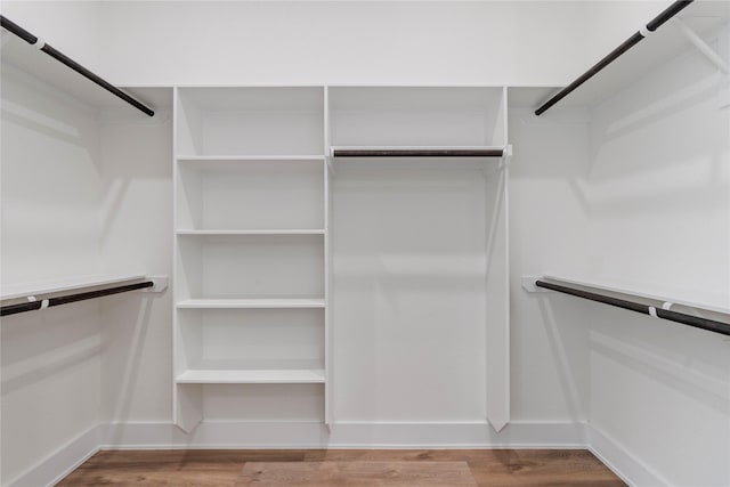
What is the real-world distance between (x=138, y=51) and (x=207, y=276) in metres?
1.30

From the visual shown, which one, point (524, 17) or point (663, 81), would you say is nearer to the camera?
point (663, 81)

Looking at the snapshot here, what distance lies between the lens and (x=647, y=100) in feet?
5.84

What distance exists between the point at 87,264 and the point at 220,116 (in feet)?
3.44

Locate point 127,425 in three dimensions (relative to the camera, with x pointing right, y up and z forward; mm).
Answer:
(-1305, -1001, 2221)

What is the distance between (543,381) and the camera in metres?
2.24

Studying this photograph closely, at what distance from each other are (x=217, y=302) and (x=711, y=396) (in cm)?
206

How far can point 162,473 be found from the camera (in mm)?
1983

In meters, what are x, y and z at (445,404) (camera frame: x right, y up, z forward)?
(0.45, -0.89, 2.25)

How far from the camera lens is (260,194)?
7.35ft

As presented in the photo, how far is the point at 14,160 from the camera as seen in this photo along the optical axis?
1689 mm

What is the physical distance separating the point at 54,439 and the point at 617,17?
3337 millimetres

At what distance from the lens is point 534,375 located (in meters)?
2.24

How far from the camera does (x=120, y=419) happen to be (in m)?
2.22

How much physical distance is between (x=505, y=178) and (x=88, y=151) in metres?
2.15

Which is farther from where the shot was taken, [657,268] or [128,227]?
[128,227]

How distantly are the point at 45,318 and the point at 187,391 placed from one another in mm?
721

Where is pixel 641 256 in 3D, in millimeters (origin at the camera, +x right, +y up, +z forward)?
(1231, -56, 1802)

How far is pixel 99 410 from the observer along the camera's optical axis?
222 cm

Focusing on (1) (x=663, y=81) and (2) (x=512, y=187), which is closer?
(1) (x=663, y=81)

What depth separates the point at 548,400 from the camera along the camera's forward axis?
2.23 metres
